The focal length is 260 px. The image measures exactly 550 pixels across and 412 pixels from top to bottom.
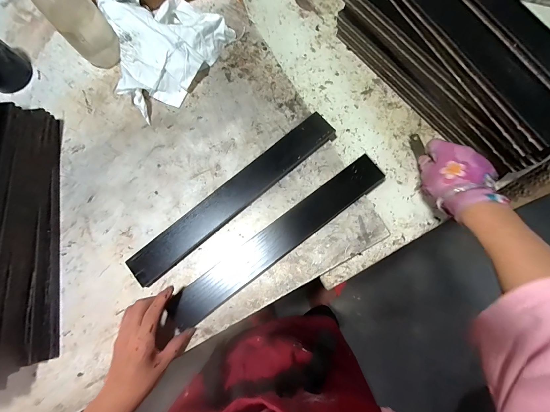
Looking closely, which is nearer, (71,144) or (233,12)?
(71,144)

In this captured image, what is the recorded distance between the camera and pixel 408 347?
1.213 meters

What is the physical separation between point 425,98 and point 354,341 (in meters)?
1.211

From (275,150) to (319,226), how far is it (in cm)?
14.7

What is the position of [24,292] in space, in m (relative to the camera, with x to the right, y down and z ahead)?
(-0.358, 0.124, 0.378)

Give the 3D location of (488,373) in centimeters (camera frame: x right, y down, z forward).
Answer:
(20.6, 16.2, 25.6)

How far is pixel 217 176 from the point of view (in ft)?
1.481

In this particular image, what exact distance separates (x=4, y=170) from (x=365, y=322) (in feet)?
4.626

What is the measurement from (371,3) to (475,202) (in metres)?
0.353

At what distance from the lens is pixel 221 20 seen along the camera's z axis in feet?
1.580

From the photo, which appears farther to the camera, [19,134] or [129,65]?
[129,65]

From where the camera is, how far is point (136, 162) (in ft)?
1.505

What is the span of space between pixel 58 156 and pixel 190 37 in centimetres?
31.0

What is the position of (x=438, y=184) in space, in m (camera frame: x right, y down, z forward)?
(0.215, -0.028, 0.349)

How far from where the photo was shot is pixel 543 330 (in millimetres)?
227

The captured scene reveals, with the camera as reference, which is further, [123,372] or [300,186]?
[300,186]

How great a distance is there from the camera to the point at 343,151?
470 millimetres

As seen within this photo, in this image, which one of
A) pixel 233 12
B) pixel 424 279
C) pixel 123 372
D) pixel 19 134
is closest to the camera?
pixel 123 372

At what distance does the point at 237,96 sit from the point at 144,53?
6.85 inches

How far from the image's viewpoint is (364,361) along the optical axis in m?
1.268

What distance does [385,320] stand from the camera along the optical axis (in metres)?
1.315

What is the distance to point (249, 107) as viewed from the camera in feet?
1.572

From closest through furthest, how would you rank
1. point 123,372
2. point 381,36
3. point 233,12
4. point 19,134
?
point 123,372 → point 19,134 → point 381,36 → point 233,12
